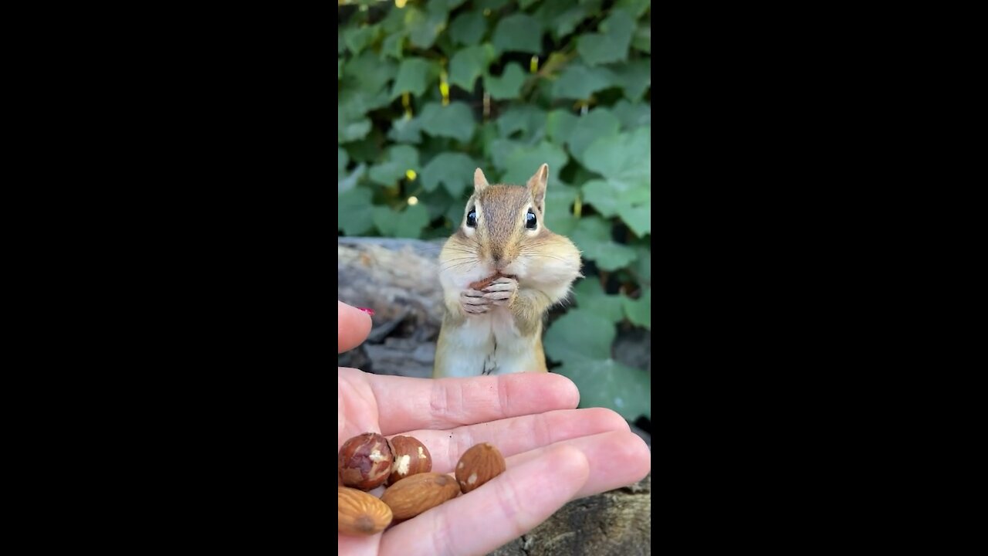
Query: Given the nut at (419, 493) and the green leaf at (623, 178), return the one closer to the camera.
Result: I'd say the nut.
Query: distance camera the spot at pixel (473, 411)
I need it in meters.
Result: Depth: 0.336m.
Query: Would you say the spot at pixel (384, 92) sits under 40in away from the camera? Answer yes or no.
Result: yes
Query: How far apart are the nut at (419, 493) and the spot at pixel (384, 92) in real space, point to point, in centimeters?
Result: Straight line: 40.5cm.
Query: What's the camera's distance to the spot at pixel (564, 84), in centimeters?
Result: Maybe 58.3cm.
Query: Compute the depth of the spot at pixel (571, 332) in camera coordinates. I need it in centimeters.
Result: The spot at pixel (571, 332) sits about 47.3cm away.
